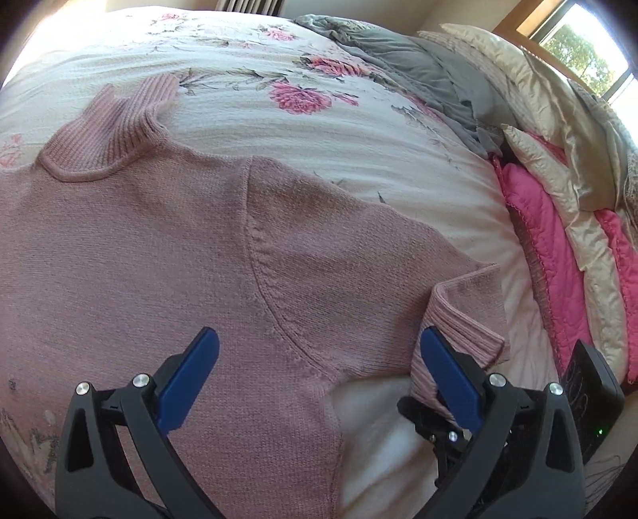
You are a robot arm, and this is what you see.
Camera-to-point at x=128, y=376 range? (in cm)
11.2 cm
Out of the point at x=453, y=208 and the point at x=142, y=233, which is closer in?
The point at x=142, y=233
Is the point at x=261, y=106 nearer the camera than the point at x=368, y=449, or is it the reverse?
The point at x=368, y=449
